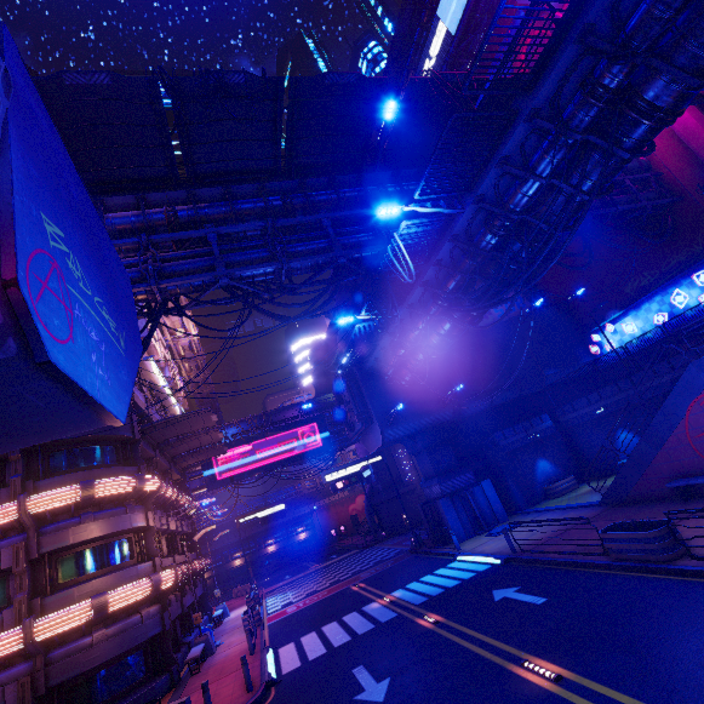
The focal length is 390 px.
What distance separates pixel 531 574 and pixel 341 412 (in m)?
17.8

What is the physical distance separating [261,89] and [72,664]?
23.0 metres

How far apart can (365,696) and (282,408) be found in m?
31.6

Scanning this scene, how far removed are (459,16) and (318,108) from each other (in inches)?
1207

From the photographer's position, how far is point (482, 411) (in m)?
28.6

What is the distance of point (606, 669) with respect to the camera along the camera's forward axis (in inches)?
307

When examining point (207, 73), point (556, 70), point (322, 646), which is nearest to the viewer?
point (556, 70)

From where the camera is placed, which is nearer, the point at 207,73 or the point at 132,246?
the point at 207,73

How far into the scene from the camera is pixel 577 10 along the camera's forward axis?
8.72 m

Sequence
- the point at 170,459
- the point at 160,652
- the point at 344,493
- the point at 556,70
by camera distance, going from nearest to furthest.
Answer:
the point at 556,70 → the point at 160,652 → the point at 170,459 → the point at 344,493

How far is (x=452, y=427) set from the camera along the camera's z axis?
29.5 meters

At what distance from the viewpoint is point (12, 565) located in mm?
15504

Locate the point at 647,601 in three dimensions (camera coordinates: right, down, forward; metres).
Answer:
(7.28, 6.14, 9.65)

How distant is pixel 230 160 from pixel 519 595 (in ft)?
65.3

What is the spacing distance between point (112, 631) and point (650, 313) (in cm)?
3608

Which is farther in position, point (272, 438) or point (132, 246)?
point (272, 438)

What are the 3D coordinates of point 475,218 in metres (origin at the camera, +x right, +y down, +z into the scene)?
(4.66, -5.04, 14.59)

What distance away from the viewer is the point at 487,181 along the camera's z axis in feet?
41.7

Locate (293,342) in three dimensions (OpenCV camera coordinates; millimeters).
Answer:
(-11684, -2006, 77739)

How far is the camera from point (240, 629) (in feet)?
79.8

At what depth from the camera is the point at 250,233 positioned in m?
17.5

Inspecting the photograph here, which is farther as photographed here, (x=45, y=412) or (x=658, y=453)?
(x=658, y=453)

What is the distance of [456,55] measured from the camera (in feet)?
123
